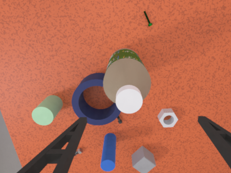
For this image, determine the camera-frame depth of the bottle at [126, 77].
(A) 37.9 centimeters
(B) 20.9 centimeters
B
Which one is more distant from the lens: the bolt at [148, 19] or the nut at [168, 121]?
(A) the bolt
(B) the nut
B
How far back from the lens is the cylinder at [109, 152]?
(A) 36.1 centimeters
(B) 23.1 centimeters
A
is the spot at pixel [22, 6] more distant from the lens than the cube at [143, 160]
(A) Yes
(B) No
B
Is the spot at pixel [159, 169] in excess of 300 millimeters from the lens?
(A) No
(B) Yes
B
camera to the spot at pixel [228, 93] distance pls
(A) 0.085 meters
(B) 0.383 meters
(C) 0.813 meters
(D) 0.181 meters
B
